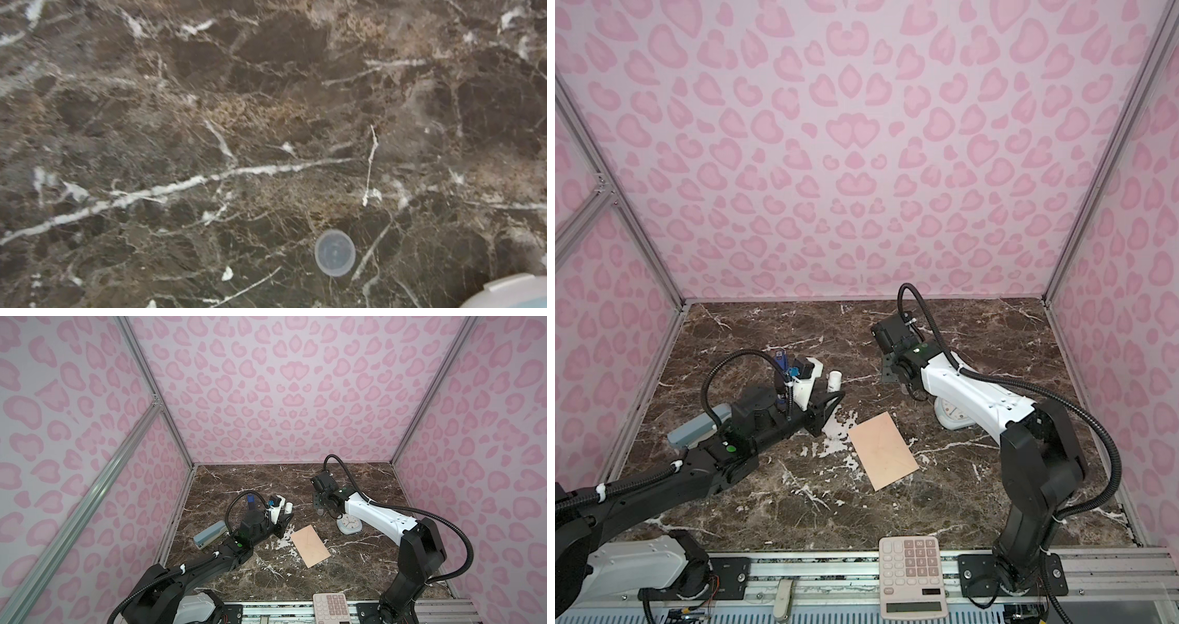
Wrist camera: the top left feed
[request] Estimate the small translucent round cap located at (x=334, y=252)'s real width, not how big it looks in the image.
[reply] 3 cm
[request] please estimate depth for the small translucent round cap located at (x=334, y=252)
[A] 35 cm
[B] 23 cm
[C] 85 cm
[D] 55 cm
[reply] [B]
